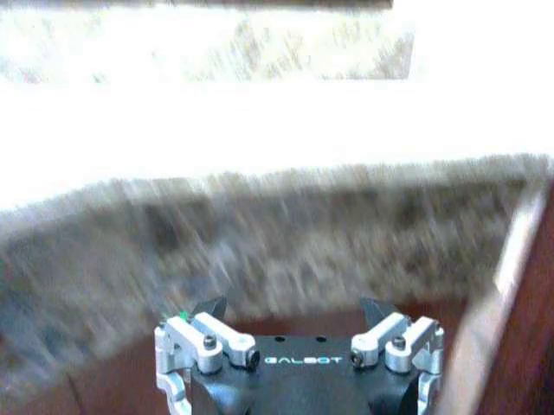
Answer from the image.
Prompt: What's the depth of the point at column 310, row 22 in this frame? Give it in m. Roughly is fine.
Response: 0.60

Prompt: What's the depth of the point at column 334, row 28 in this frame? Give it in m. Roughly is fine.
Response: 0.60

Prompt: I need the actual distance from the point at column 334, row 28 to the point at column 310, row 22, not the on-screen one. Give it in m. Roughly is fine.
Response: 0.05

